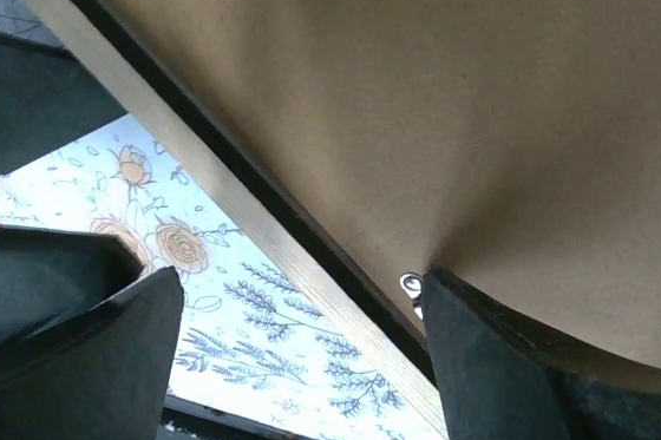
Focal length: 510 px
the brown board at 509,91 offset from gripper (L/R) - Right by 47 millimetres
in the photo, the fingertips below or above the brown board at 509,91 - Below
